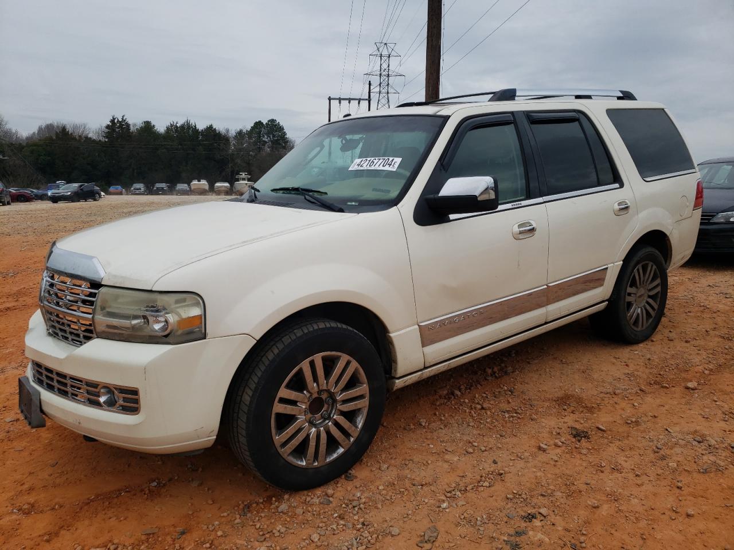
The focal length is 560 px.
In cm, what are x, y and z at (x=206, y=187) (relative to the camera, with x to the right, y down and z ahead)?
(-1647, -896, 5712)

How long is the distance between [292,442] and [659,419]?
2361 millimetres

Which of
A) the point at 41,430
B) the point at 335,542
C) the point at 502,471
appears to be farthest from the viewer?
the point at 41,430

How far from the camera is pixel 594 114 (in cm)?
436

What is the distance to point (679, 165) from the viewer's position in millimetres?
4871

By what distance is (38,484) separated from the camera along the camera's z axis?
3010 mm

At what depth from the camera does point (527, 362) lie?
452 cm

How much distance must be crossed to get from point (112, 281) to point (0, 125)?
300 feet

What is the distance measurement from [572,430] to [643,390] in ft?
2.97

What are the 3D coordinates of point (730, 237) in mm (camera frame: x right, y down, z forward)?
(5162, -534, 7926)

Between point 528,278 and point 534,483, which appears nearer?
point 534,483

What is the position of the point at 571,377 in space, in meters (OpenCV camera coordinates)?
(1.54, 0.78, 4.21)

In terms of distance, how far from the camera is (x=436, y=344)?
10.6 ft

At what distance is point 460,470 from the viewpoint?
3.03m

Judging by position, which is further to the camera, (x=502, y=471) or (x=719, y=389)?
(x=719, y=389)

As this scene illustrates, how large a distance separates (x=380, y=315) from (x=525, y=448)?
1192 mm

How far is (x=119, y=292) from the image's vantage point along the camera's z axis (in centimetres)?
245

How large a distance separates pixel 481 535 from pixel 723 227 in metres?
7.37

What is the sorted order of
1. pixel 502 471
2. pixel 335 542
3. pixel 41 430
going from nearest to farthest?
1. pixel 335 542
2. pixel 502 471
3. pixel 41 430

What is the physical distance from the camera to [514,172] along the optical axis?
3.66 meters

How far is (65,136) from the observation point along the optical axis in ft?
243

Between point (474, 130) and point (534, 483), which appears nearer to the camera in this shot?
point (534, 483)

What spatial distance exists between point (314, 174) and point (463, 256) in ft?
3.74
